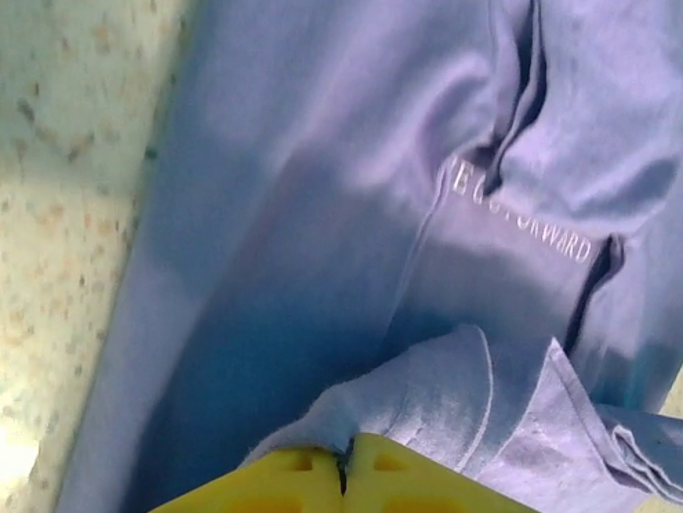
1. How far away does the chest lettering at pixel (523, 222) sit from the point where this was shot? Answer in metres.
Around 0.200 m.
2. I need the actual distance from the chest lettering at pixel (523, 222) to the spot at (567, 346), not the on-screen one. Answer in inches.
Around 3.2 in.
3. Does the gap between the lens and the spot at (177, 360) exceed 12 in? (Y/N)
N.
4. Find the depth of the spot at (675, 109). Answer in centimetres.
Around 19.6 cm.
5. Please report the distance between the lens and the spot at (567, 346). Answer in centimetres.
Around 24.7 cm.
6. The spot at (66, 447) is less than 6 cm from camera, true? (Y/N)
N.
